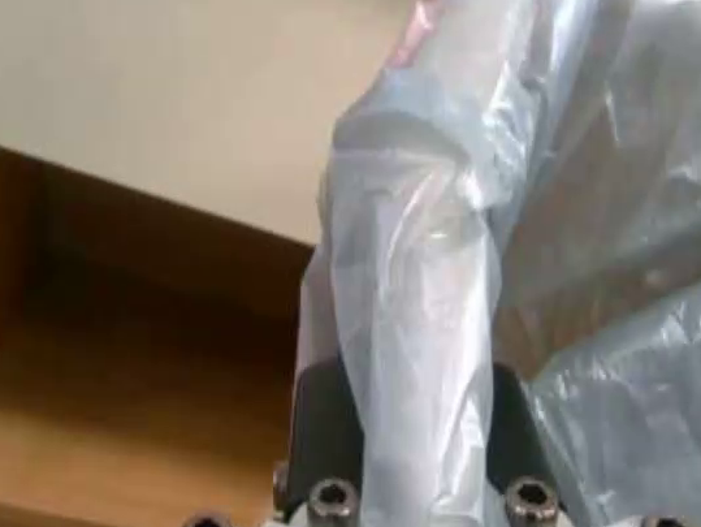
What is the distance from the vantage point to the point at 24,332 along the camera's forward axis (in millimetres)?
571

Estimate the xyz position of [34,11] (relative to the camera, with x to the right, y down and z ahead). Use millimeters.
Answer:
(-160, -95, 326)

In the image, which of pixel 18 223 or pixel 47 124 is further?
pixel 18 223

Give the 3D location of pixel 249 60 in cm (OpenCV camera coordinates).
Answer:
(-5.4, -8.1, 34.8)

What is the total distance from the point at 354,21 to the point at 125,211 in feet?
1.329

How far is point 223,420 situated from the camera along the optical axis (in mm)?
583

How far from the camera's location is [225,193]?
375mm

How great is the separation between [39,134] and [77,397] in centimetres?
24.3

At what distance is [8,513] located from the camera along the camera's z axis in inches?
17.35

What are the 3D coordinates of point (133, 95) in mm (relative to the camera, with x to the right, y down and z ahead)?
(-117, -67, 347)

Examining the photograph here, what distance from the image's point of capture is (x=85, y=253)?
69.2 centimetres

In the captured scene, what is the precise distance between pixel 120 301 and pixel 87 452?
0.613 ft

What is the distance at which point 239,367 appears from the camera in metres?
0.652

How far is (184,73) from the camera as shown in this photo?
34.6 centimetres

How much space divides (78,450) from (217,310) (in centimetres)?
23.8

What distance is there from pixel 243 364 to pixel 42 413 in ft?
0.670

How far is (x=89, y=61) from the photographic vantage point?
338mm

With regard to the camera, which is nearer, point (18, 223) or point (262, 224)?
point (262, 224)

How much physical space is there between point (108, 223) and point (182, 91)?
36.6 cm

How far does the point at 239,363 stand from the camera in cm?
65.6
